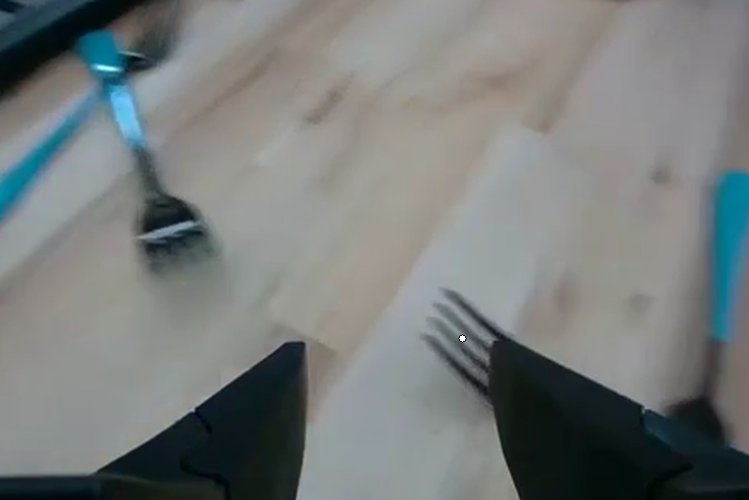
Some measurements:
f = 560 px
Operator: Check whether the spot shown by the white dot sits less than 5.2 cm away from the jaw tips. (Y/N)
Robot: N
